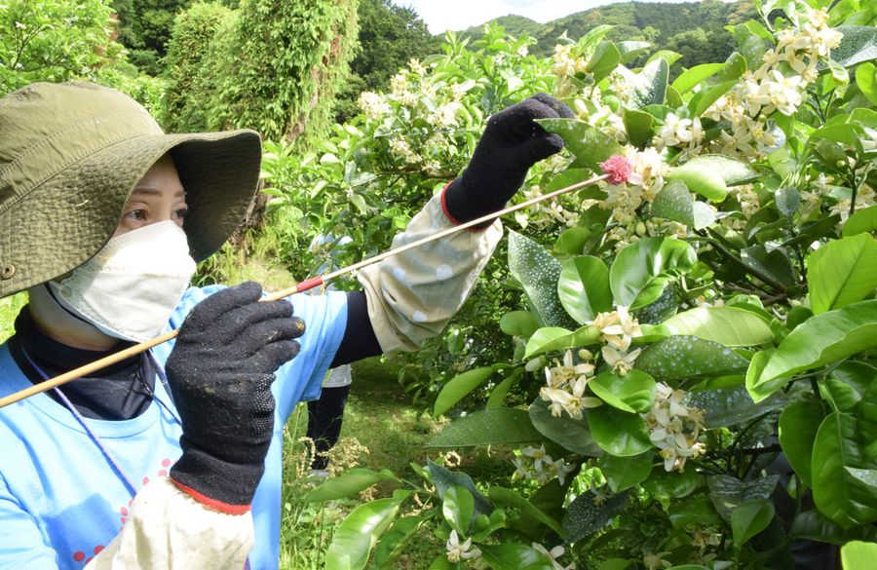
Give me the longest visible dimension of the flower cluster at pixel 674,428. Use cm. Round it. Format: JSON

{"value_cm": 7}

How wide does the hand have to open to take the black knit glove at pixel 229,393? Use cm. Round it. Format: JSON

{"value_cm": 8}

